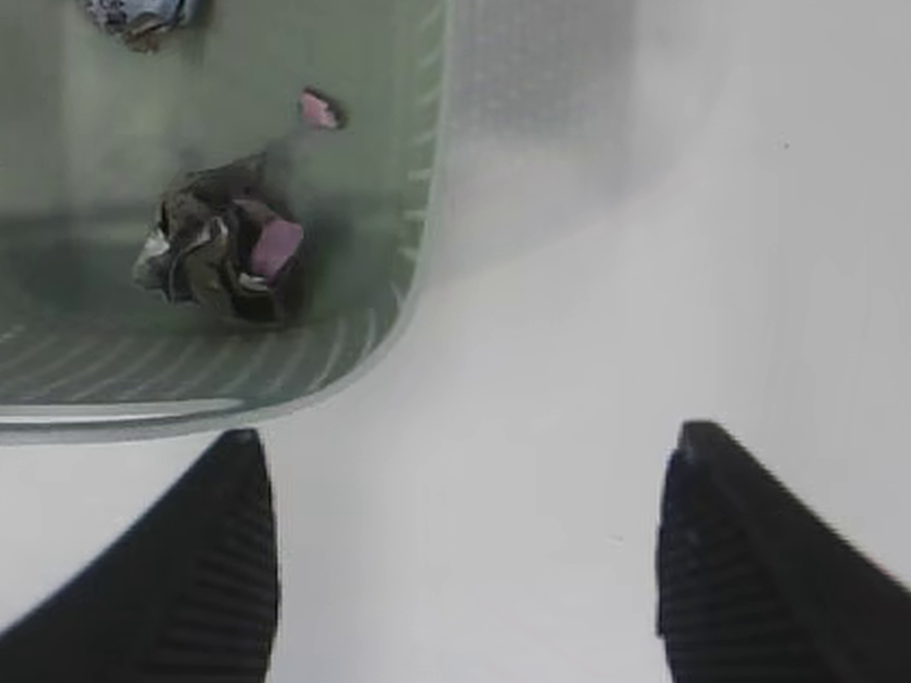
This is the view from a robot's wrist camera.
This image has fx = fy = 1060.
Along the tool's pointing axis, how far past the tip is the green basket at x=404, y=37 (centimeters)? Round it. 20 cm ahead.
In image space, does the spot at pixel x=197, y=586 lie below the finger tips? Yes.
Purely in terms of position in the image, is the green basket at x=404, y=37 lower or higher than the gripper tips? In the image, the green basket at x=404, y=37 appears higher than the gripper tips.
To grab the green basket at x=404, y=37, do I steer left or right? Going by the photo, left.
